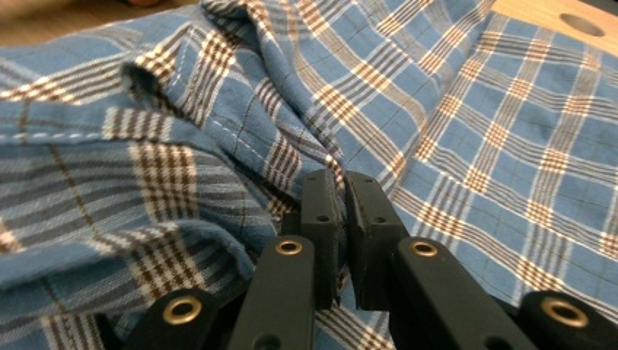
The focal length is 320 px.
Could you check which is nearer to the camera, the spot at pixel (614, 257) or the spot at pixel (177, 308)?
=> spot at pixel (177, 308)
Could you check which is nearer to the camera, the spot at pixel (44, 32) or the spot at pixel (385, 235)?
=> spot at pixel (385, 235)
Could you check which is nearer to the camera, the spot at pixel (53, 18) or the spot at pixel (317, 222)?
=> spot at pixel (317, 222)
